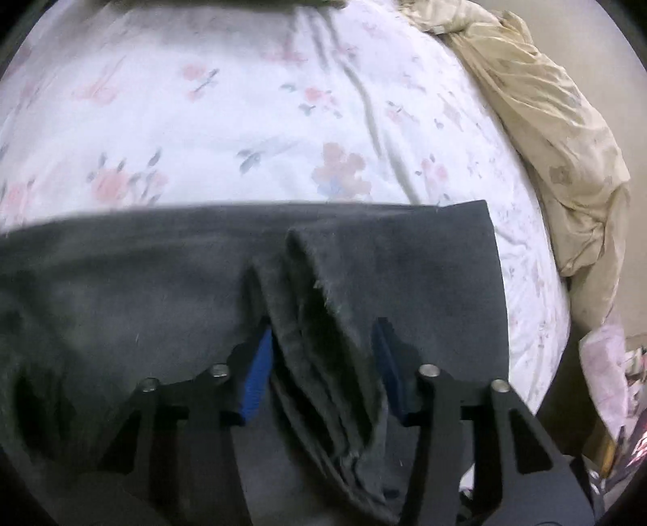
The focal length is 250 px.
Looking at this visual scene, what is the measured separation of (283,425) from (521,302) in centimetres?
33.1

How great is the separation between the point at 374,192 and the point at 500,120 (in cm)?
53.4

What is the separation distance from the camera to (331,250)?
0.133 meters

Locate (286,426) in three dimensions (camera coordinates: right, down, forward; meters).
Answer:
(-0.021, 0.089, 0.111)

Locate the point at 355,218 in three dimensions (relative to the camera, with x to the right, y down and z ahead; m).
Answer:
(0.019, -0.025, 0.149)

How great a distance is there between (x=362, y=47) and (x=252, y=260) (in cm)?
29.0

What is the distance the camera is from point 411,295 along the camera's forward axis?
0.511 ft

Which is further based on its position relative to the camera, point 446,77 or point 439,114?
point 446,77

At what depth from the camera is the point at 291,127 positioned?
0.522 ft

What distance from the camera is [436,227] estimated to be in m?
0.168

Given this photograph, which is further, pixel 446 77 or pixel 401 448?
pixel 446 77

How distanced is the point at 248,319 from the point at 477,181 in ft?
0.976

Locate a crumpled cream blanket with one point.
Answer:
(546, 121)

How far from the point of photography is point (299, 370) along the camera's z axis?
117mm

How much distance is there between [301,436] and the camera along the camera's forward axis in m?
0.110

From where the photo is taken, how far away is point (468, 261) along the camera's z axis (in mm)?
160

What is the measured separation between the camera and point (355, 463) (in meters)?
0.112

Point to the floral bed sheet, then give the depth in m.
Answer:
(243, 121), 0.142 m

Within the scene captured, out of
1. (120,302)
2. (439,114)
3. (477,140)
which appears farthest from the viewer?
(477,140)
